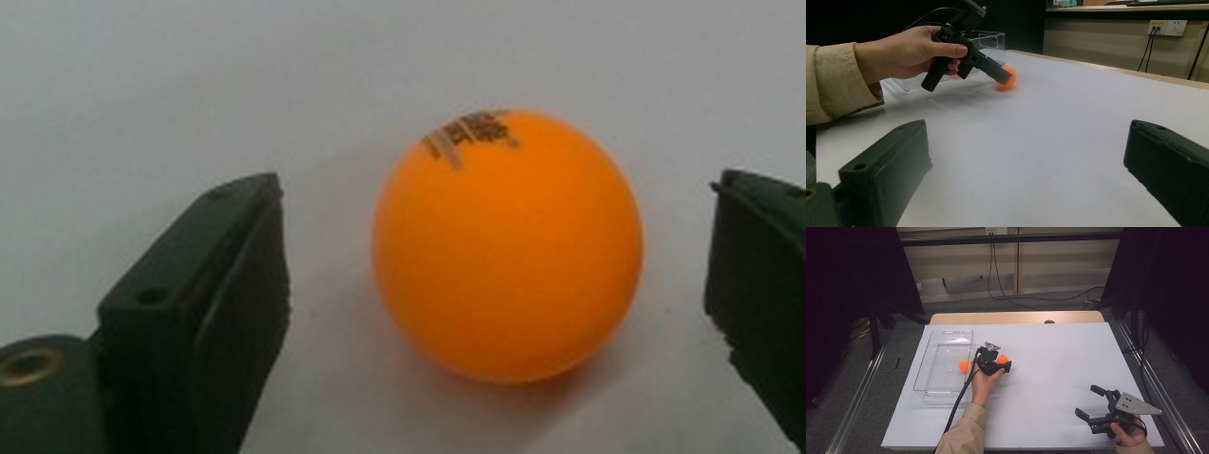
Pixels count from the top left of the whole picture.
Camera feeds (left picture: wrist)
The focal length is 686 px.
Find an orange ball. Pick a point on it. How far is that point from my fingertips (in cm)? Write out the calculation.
Where the fingertips would meet: at (489, 222), depth ~ 11.4 cm
Orange ball: at (508, 250), depth ~ 8.8 cm
Forward = object depth - fingertip depth = 8.8 - 11.4 = -2.6 cm
Right of the fingertips ~ 0.0 cm
Down from the fingertips ~ 0.2 cm
Total distance = sqrt(forward**2 + right**2 + down**2) = sqrt((-2.6)**2 + 0.0**2 + 0.2**2) = 2.6 cm
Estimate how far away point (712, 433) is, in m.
0.111
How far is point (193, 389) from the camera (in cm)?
6.5
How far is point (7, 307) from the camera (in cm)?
11.3
